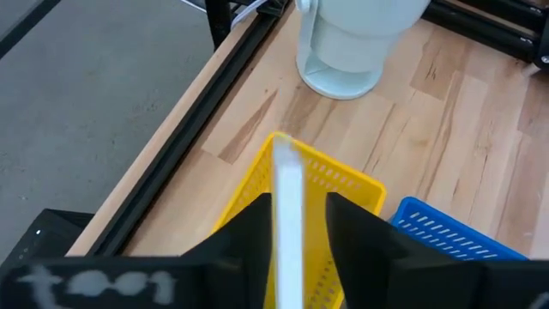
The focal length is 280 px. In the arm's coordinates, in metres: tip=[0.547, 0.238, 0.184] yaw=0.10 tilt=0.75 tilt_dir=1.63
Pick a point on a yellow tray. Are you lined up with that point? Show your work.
Yellow tray: pixel (330, 177)
Where the gripper would land if lowered vertically: (287, 233)
Error right in the image ≈ 0.044 m
Error up in the image ≈ 0.058 m
Image right, in the arm's axes = (cos(yaw), sin(yaw)) = (cos(0.10), sin(0.10)) = (0.995, 0.100)
Image up, in the arm's axes = (-sin(yaw), cos(yaw)) = (-0.100, 0.995)
Move = error right × image right + error up × image up = 0.044 × (0.995, 0.100) + 0.058 × (-0.100, 0.995) = (0.038, 0.062) m
Target = tip + move = (0.547, 0.238) + (0.038, 0.062) = (0.585, 0.300) m
Length of the move = √(0.038² + 0.062²) = 0.073 m
Lined up (within 0.02 m)? 0.073 ≥ 0.02, so no
